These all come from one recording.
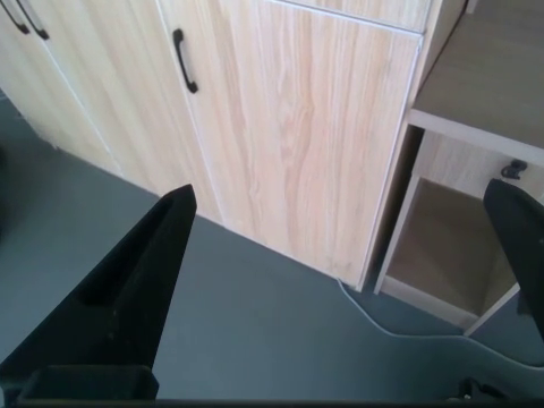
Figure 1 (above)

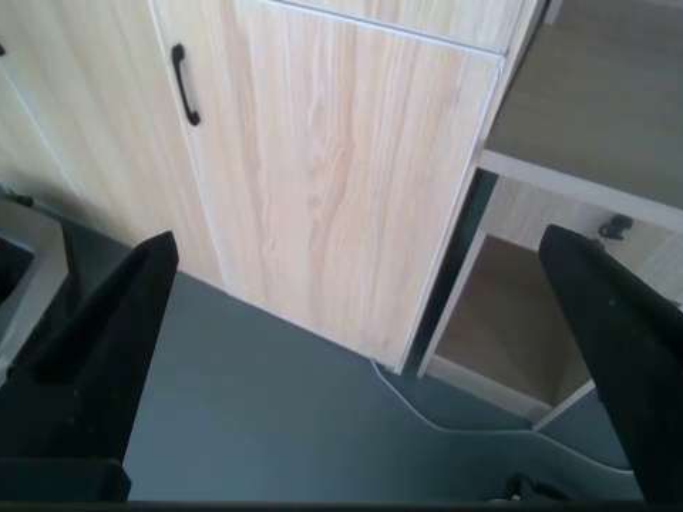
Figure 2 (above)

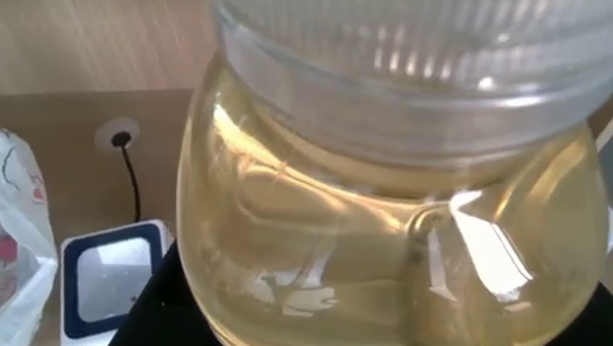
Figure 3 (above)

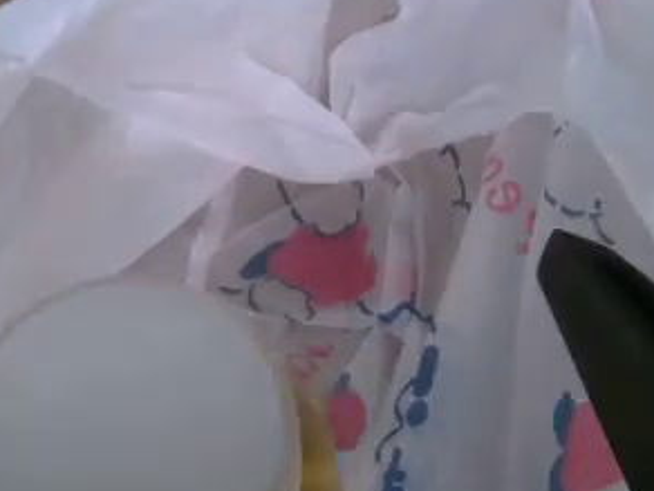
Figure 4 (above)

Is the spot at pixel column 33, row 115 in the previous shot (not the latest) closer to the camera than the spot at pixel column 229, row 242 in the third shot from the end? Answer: yes
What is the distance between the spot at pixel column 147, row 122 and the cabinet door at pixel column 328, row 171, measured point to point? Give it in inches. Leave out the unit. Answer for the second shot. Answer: 13.7
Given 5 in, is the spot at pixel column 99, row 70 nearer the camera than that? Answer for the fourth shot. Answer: no
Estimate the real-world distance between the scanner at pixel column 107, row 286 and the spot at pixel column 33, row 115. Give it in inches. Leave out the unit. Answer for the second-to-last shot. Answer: 13.9
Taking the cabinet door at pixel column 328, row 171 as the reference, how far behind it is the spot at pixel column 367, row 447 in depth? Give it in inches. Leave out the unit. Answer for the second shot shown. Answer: 13.6
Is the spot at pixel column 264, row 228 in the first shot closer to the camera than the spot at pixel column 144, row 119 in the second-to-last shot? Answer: no
